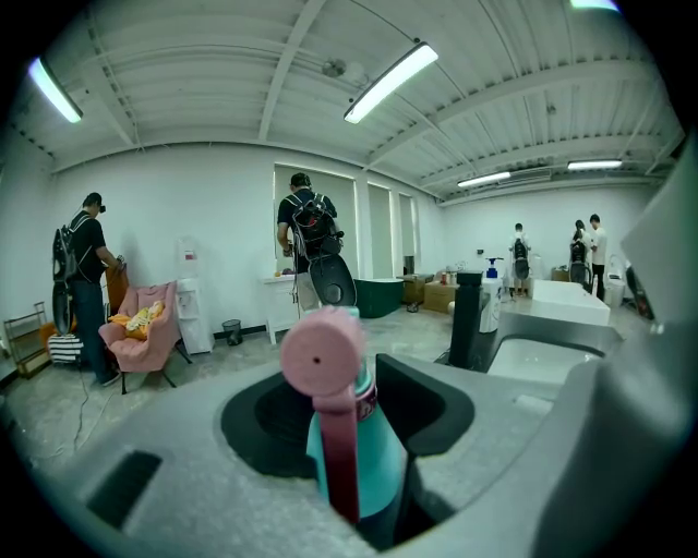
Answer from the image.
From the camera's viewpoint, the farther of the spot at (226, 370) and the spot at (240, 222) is the spot at (240, 222).
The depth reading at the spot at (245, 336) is 1.96 m.
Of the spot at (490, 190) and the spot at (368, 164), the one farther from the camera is the spot at (490, 190).
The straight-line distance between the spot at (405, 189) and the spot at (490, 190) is 2.46 m.
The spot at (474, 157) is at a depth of 2.40 m.
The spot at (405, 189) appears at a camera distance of 3.82 m.
